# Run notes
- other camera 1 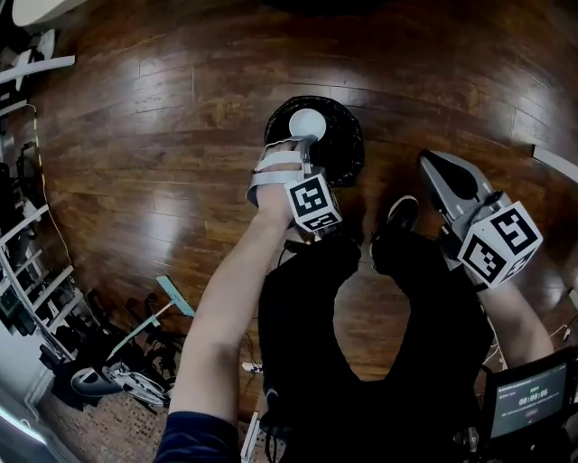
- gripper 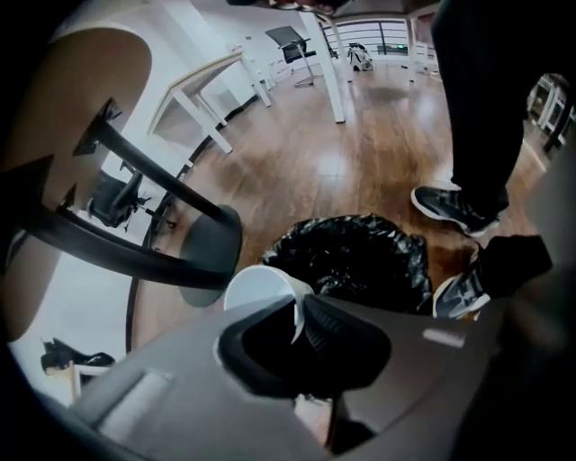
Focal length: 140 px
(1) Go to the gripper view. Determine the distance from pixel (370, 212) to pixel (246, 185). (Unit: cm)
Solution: Approx. 59.1 cm.
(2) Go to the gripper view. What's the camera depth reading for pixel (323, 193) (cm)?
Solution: Approx. 50.7 cm.
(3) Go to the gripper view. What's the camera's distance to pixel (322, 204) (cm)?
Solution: Approx. 49.0 cm.
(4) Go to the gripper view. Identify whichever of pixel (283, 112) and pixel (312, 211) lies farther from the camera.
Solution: Pixel (283, 112).
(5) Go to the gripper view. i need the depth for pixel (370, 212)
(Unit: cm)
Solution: Approx. 42.4 cm.
